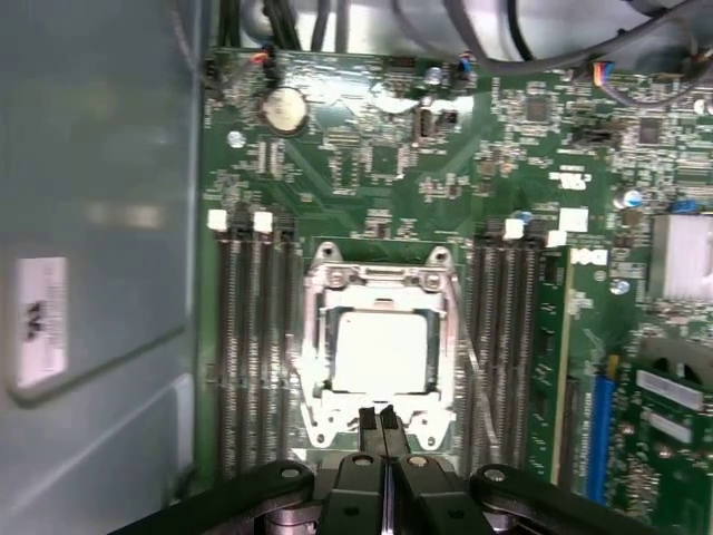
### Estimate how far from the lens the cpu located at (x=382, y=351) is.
21.2 cm

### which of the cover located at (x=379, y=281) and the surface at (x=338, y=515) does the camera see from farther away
the cover located at (x=379, y=281)

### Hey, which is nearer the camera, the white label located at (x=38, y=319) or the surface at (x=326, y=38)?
the white label located at (x=38, y=319)

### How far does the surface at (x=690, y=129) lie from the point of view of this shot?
21.9 cm

